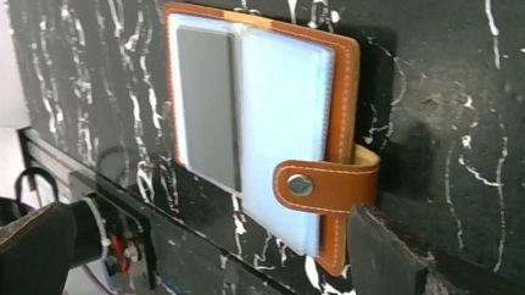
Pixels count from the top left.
[request] in the image, relative to the grey-black credit card, is the card holder located at x=322, y=181 left or right?
A) right
B) left
[reply] A) right
[request] Say the robot moves its gripper 6.6 cm forward in the direction it's pointing. Would the fingertips end up short of where they'd be level with the card holder located at x=322, y=181?
A) Yes
B) No
[reply] B) No
[request] To head to the card holder located at x=322, y=181, should the grey-black credit card move down or up in the image?
A) up
B) down
[reply] B) down
